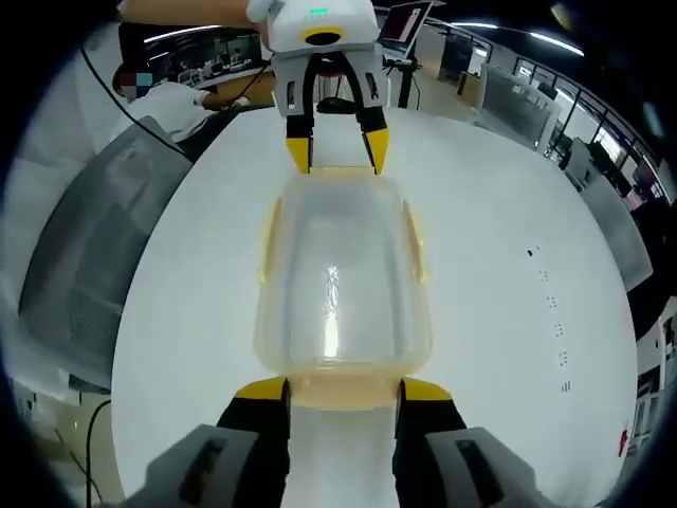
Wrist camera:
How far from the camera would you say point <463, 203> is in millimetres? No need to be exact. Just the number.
284
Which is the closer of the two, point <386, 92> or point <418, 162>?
point <386, 92>
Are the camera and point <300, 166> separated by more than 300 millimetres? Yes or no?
no
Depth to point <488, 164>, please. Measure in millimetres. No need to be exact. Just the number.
356
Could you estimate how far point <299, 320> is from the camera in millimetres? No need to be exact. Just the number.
177
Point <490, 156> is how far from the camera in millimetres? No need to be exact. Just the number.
379
